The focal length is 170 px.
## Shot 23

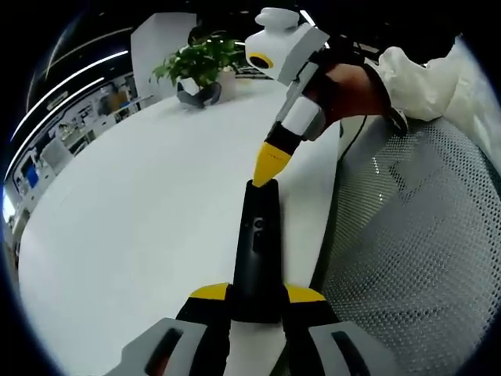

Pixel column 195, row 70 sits 443 mm from the camera.
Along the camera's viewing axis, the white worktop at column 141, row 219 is 169 mm out.
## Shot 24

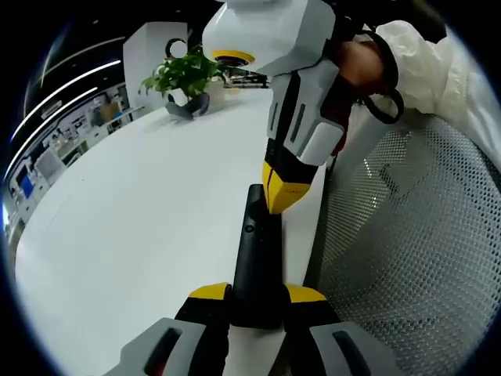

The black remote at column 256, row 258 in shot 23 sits 117 mm from the camera.
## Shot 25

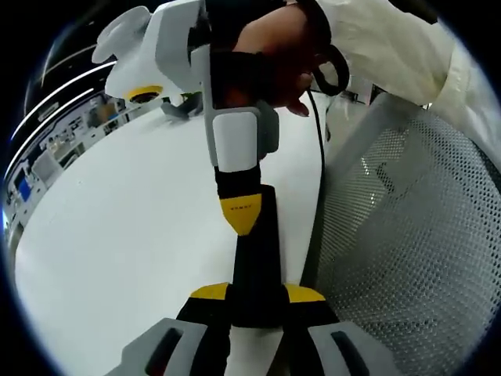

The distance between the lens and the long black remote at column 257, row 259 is 125 mm.
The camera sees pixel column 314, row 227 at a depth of 176 mm.
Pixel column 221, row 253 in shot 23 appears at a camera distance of 144 mm.
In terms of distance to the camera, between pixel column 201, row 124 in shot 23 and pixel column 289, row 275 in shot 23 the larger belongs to pixel column 201, row 124 in shot 23.
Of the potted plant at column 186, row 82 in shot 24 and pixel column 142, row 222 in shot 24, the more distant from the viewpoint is the potted plant at column 186, row 82 in shot 24.
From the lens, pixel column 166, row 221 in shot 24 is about 173 mm away.
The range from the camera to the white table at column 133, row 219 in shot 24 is 174 mm.
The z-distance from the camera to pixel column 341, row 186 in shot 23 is 207 mm.
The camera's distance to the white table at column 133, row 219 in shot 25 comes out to 173 mm.
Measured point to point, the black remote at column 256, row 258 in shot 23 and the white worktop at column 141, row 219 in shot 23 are 156 mm apart.
